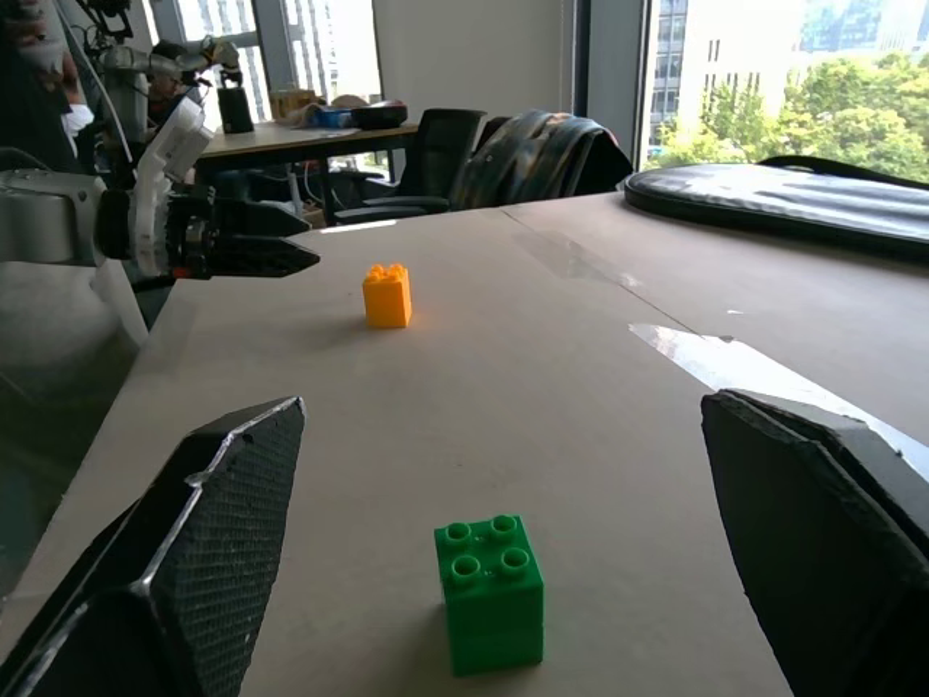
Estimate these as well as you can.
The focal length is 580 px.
**Width of the green cube seen at 489,593 greater than 7.2 centimetres? Reply YES or NO.**
NO

**How long would the green cube seen at 489,593 be if I held it up to a ruler?**
Approximately 4.7 centimetres

**Looking at this photo, what's the depth of the green cube seen at 489,593?**
Approximately 17.6 centimetres

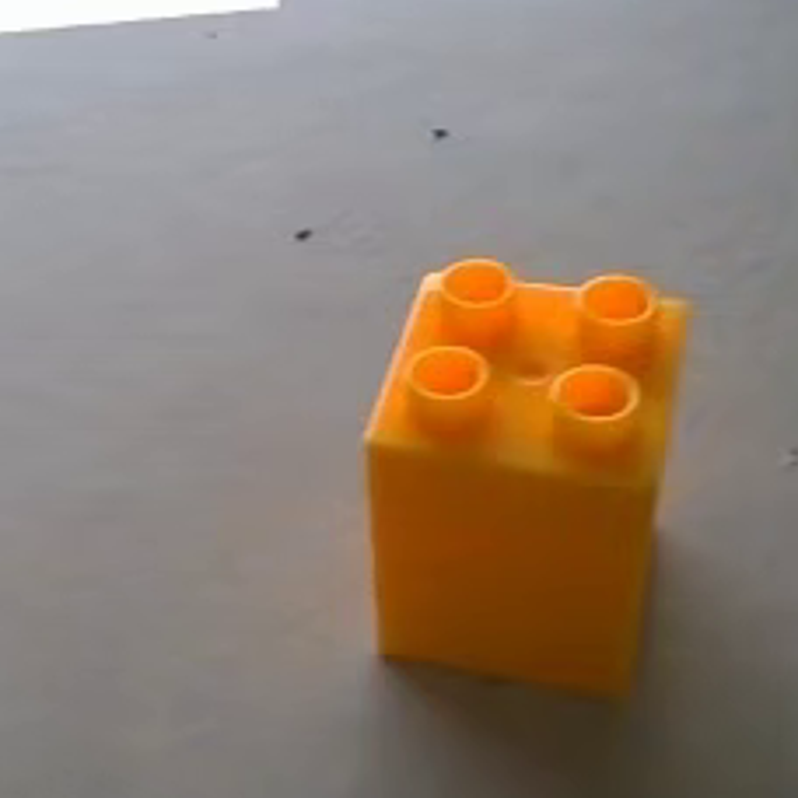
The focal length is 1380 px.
**Width of the yellow cube seen at 523,477 greater than 5 centimetres? Reply YES or NO.**
NO

**How long would the yellow cube seen at 523,477 be if I held it up to a ruler?**
Approximately 4.3 centimetres

**Looking at this photo, what's the depth of the yellow cube seen at 523,477?**
Approximately 13.6 centimetres

